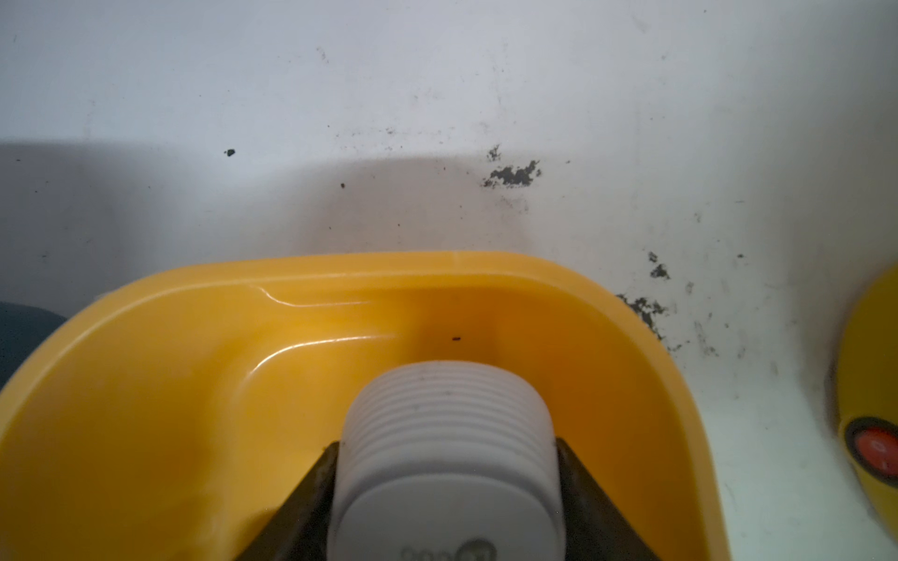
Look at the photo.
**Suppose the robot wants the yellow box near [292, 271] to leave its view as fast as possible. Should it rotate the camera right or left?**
right

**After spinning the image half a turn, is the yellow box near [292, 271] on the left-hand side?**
no

